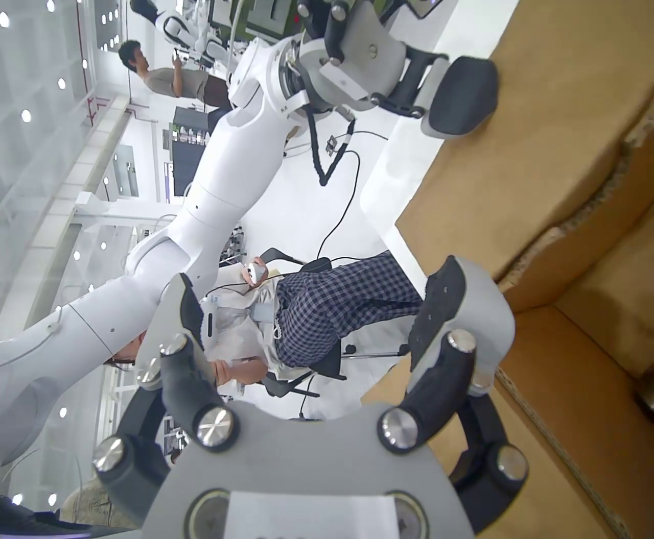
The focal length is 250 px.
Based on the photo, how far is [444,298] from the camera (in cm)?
8.7

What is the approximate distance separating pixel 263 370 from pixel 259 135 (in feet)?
2.939

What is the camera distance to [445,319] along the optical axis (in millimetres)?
80

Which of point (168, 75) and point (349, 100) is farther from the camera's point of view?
point (168, 75)

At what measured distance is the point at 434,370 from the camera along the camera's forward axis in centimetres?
6.9

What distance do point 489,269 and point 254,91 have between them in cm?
27.3

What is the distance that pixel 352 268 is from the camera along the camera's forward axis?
72.4 centimetres

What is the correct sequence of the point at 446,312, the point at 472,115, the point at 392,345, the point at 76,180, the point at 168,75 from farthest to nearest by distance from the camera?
the point at 76,180
the point at 168,75
the point at 392,345
the point at 472,115
the point at 446,312

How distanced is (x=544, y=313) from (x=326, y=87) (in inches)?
11.03

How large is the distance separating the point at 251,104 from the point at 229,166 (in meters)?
0.070

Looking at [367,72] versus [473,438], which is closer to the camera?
[473,438]

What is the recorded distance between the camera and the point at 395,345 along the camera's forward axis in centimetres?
118.0

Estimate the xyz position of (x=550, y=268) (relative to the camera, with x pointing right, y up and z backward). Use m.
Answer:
(0.162, -0.006, -0.159)

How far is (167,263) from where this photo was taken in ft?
1.013

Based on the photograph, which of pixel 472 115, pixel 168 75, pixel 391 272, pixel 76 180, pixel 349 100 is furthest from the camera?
pixel 76 180

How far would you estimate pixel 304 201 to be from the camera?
2.142m

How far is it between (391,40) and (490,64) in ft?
0.232

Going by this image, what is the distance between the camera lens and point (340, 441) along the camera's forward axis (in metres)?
0.056

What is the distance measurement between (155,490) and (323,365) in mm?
919

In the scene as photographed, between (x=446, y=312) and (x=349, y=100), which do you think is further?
(x=349, y=100)

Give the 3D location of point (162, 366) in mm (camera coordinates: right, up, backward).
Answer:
(-48, -33, -73)

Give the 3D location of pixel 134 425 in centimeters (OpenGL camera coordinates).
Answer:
(-5.3, -4.7, -6.6)

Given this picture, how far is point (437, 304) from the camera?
89mm
